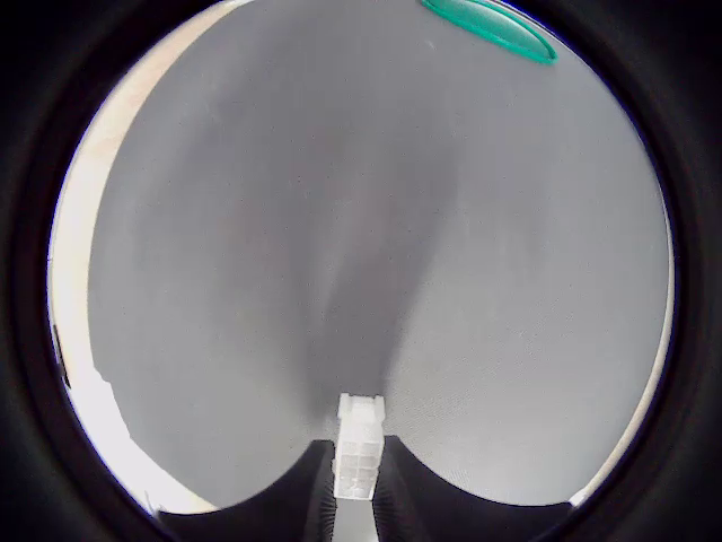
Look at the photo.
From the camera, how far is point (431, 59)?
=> About 8.6 centimeters.
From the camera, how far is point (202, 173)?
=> About 9.4 centimeters.
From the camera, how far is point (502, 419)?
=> About 9.1 centimeters.
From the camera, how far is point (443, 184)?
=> About 8.9 centimeters.
